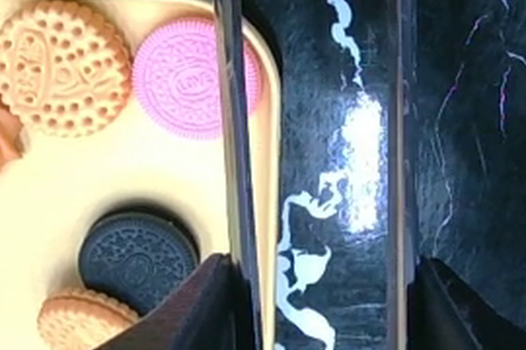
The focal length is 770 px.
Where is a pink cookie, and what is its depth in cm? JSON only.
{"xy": [176, 59], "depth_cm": 26.1}
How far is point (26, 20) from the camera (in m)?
0.25
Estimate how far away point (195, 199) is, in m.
0.29
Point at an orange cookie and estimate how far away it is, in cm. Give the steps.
Position in the image: (59, 57)
Endpoints: (60, 0), (60, 135)
Size in the image = 135 - 0 = 135 px
True size ≈ 4.8 cm
Depth = focal length · true size / size in the image = 770 · 4.8 / 135 = 27.4 cm
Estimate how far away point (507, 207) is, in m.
0.29
